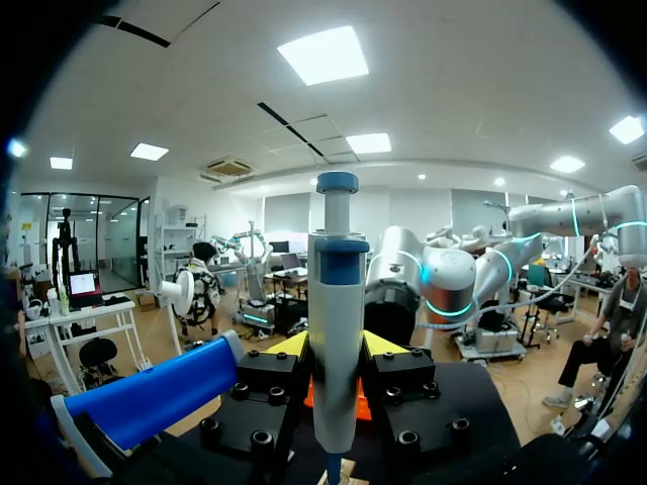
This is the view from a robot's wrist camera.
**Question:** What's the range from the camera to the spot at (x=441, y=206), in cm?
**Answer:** 464.9 cm

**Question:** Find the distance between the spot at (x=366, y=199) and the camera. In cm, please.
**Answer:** 512.1 cm

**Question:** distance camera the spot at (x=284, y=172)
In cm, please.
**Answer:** 409.8 cm

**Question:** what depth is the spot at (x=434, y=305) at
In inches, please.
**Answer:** 14.5 in

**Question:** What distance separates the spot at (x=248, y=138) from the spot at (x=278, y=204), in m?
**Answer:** 3.472 m

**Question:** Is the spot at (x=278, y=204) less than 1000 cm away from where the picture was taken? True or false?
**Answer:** True

